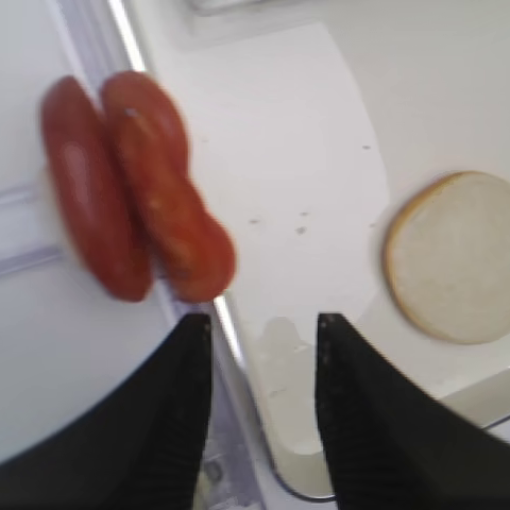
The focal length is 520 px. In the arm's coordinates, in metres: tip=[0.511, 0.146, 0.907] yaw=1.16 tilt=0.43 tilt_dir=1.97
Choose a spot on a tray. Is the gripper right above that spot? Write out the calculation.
Tray: pixel (464, 85)
Where the gripper would land: (197, 288)
Error right in the image ≈ 0.151 m
Error up in the image ≈ 0.092 m
Image right, in the arm's axes = (cos(yaw), sin(yaw)) = (cos(1.16), sin(1.16)) = (0.399, 0.917)
Image up, in the arm's axes = (-sin(yaw), cos(yaw)) = (-0.917, 0.399)
Move = error right × image right + error up × image up = 0.151 × (0.399, 0.917) + 0.092 × (-0.917, 0.399) = (-0.024, 0.175) m
Target = tip + move = (0.511, 0.146) + (-0.024, 0.175) = (0.487, 0.321) m
Length of the move = √((-0.024)² + 0.175²) = 0.177 m
Lined up (within 0.02 m)? 0.177 ≥ 0.02, so no
